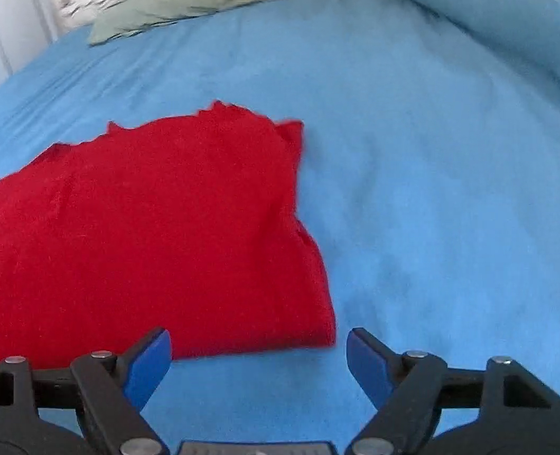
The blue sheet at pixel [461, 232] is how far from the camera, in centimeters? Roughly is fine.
The depth is 19 centimeters.
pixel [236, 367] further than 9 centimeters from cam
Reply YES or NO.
YES.
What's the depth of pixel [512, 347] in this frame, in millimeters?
The depth is 137 millimeters.
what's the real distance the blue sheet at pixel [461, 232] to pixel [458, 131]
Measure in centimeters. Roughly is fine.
It's about 12 centimeters.
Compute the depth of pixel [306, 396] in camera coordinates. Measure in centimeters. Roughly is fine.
That's 15 centimeters.
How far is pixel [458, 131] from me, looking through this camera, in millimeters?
Around 271 millimeters.
